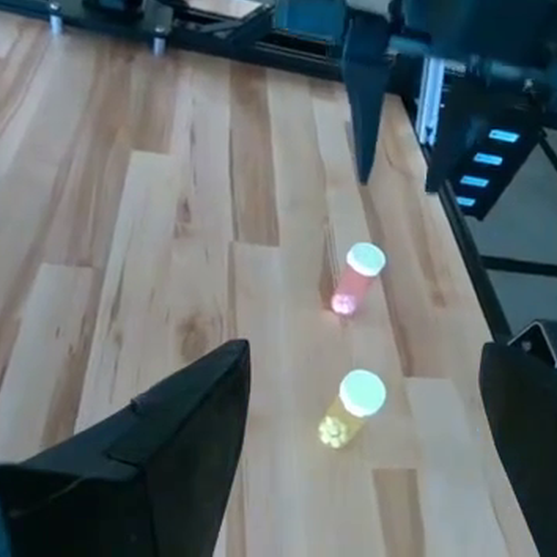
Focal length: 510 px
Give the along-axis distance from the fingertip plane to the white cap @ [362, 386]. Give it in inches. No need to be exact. Depth-wise, along the approach, the white cap @ [362, 386] lies in front of the fingers by 6 in.
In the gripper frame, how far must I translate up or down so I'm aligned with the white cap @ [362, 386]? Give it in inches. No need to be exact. The gripper's vertical error to the white cap @ [362, 386], expressed in its own frame, is 4 in down.
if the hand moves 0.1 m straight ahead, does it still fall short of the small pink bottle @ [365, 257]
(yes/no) Yes
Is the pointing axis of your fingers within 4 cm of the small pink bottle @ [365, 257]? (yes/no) No
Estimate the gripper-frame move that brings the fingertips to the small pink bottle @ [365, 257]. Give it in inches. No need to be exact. The TCP reaches the small pink bottle @ [365, 257] after a tool-frame translation of 1 in right, 2 in down and 10 in forward.
